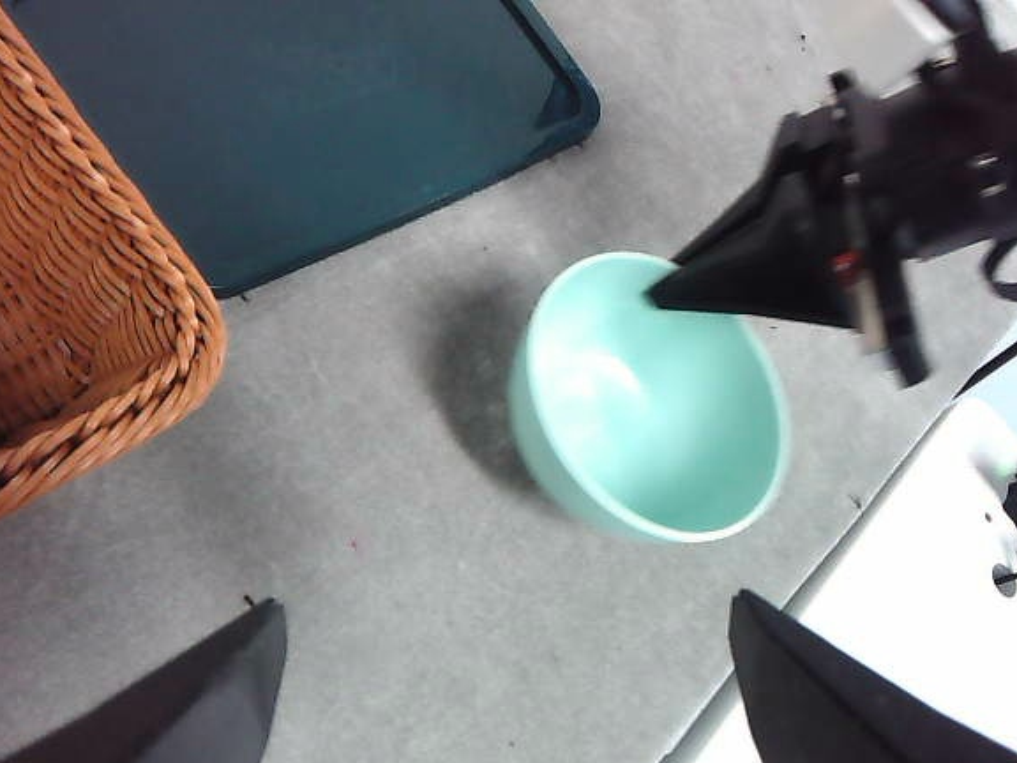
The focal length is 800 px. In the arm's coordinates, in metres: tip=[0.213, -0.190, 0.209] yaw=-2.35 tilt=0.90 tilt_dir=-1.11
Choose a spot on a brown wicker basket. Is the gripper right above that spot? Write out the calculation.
Brown wicker basket: pixel (92, 318)
Going straight down, the gripper lands at: (309, 744)
Error right in the picture ≈ -0.093 m
Error up in the picture ≈ 0.126 m
Picture right, in the arm's axes = (cos(yaw), sin(yaw)) = (cos(-2.35), sin(-2.35)) = (-0.703, -0.711)
Picture up, in the arm's axes = (-sin(yaw), cos(yaw)) = (0.711, -0.703)
Move = error right * picture right + error up * picture up = -0.093 * (-0.703, -0.711) + 0.126 * (0.711, -0.703) = (0.155, -0.022) m
Target = tip + move = (0.213, -0.190) + (0.155, -0.022) = (0.368, -0.212) m
Length of the move = sqrt(0.155^2 + (-0.022)^2) = 0.157 m
Lined up (within 0.02 m)? 0.157 >= 0.02, so no
